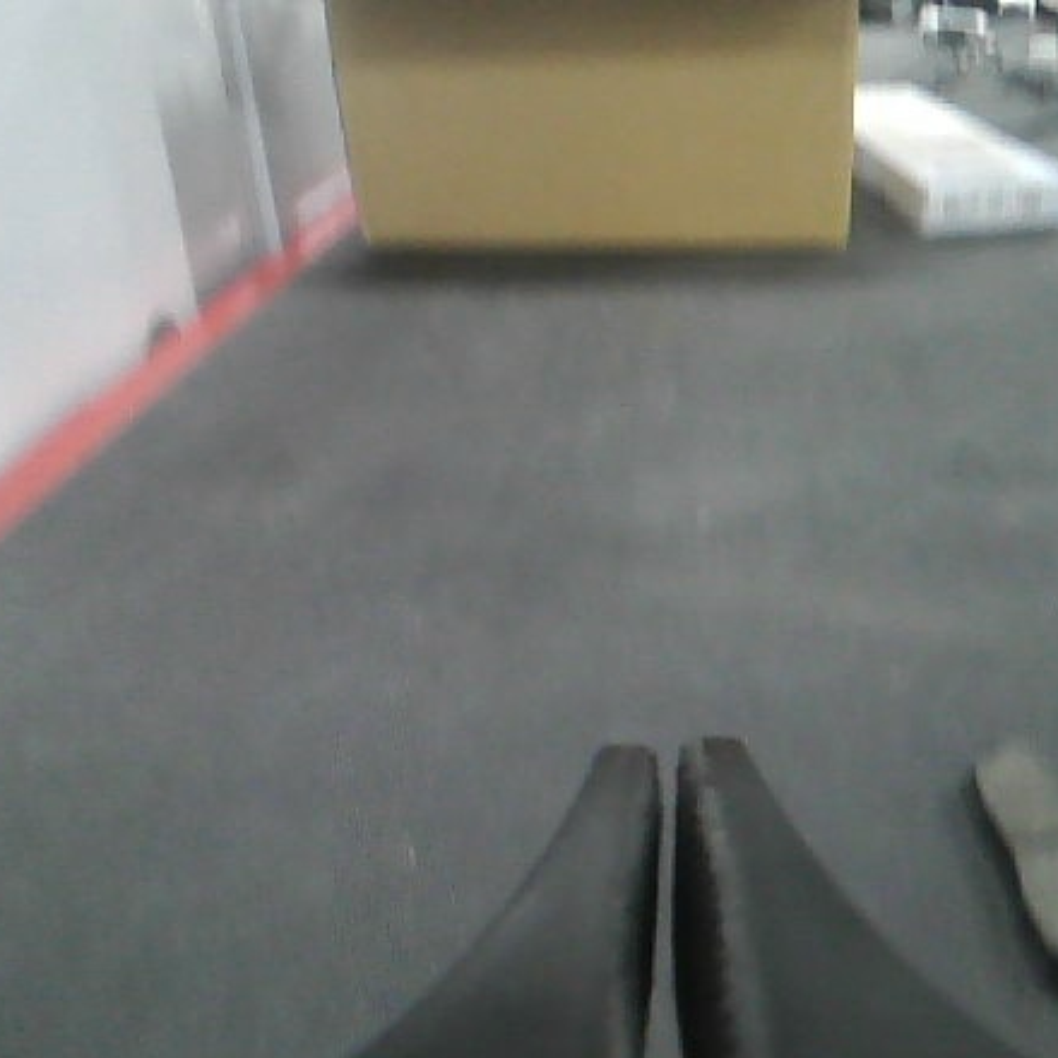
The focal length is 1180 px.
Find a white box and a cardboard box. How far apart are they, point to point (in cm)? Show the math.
White box: pixel (946, 169), depth ≈ 116.1 cm
Cardboard box: pixel (522, 121), depth ≈ 105.2 cm
Difference in the image plane ≈ 39.9 cm
Depth difference = 116.1 - 105.2 = 10.9 cm
Total distance = sqrt(difference in the image plane^2 + depth difference^2) = sqrt(39.9^2 + 10.9^2) = 41.4 cm
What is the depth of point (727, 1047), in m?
0.075
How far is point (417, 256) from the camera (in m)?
1.108
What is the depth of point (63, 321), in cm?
79.1
